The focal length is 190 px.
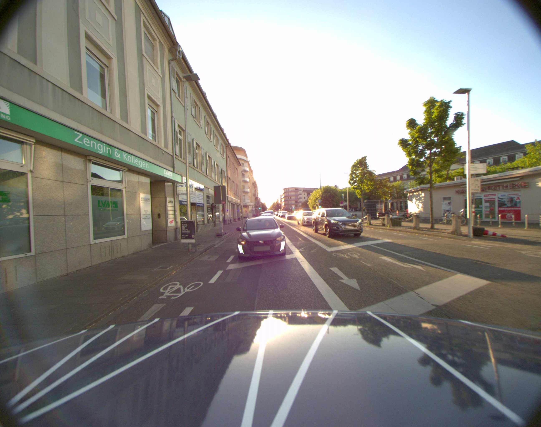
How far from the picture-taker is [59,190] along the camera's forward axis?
4.81 m

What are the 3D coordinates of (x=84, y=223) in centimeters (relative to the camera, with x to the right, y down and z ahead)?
(-535, 22, 542)

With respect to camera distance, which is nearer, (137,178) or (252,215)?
(137,178)

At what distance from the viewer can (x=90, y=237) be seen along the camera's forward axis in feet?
18.5

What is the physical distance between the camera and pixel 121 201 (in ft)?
22.5

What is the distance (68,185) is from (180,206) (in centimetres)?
657

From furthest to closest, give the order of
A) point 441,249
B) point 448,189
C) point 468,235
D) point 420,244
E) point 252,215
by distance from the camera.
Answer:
point 252,215, point 448,189, point 468,235, point 420,244, point 441,249

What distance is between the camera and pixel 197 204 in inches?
575

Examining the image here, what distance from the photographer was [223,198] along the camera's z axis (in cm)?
1293

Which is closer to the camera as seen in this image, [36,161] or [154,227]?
[36,161]

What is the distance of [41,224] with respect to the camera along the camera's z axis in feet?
14.5

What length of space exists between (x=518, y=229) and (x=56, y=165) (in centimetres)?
2120

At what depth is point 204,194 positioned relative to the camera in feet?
53.4

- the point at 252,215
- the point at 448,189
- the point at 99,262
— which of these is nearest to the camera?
the point at 99,262

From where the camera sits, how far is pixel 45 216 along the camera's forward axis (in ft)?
14.7

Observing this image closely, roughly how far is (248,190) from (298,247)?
47.6 metres

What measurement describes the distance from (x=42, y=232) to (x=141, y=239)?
352 cm

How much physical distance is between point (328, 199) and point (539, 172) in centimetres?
3089

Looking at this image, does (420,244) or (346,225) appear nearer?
(420,244)

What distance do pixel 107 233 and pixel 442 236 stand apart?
1536 centimetres

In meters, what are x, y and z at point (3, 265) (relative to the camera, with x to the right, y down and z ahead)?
(-5.32, 0.99, 3.77)

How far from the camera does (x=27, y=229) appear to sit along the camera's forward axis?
163 inches

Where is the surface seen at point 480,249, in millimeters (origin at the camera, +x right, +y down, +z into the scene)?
(7913, 1284, 7196)
